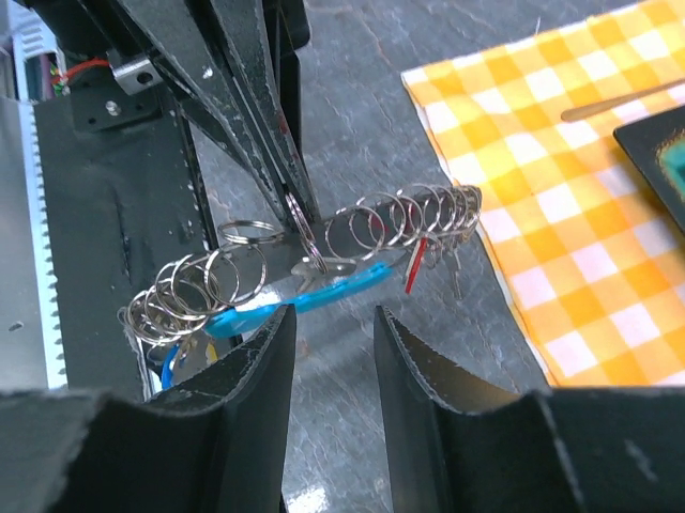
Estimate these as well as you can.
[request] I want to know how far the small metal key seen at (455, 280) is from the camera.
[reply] 11.9 in
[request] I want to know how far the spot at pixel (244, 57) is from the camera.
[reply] 4.6 in
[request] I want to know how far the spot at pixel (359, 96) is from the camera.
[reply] 14.0 in
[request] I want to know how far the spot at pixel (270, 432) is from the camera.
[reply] 3.7 in
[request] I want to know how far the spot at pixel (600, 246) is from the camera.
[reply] 11.9 in
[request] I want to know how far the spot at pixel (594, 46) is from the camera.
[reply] 14.2 in
